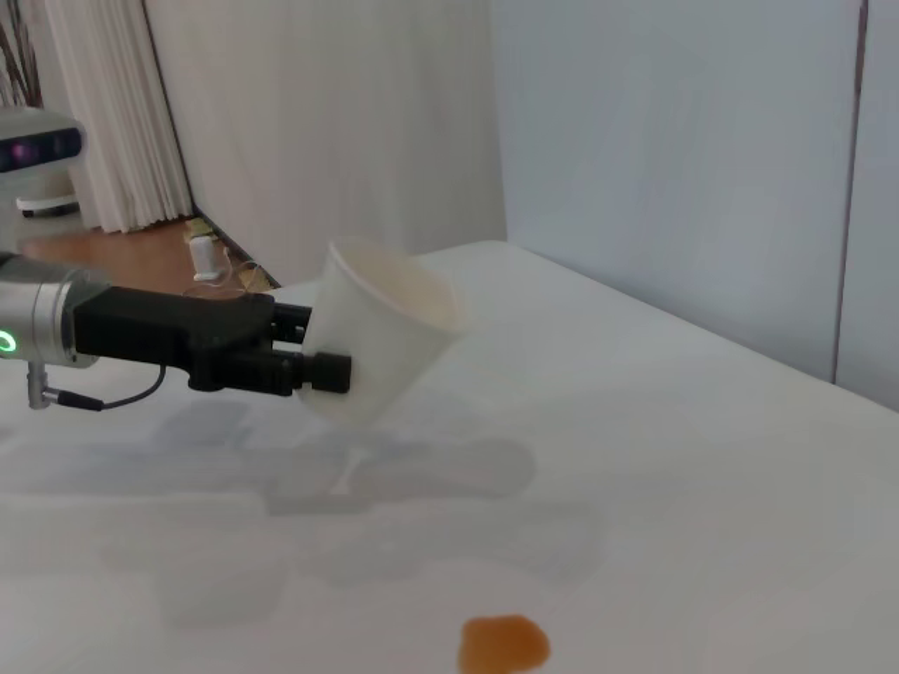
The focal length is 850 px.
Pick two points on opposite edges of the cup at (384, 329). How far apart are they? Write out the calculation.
True span ≈ 9.4 cm
Opposite edges: (358, 425), (405, 256)
Span in pixels = √((405 − 358)² + (425 − 256)²) = 175 px
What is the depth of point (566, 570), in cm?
40.9
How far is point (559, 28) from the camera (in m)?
0.704
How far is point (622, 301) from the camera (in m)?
0.703
